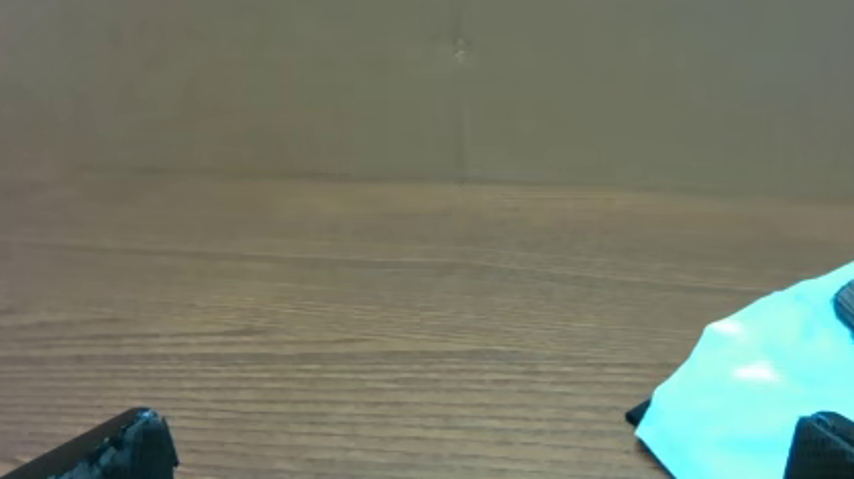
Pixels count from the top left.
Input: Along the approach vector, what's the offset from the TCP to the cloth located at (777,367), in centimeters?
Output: 23.0 cm.
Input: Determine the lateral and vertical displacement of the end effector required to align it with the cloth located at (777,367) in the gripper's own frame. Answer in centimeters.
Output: 16.7 cm to the right and 16.8 cm down.
